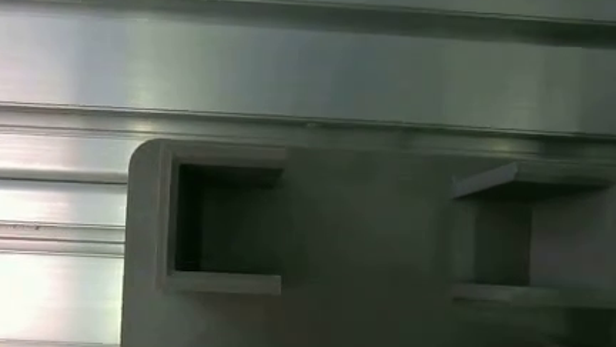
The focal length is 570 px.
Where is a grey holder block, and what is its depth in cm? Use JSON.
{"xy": [542, 232], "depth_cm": 17.9}
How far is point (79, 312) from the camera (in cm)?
18.9
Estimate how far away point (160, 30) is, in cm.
18.9
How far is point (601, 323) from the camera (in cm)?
18.8
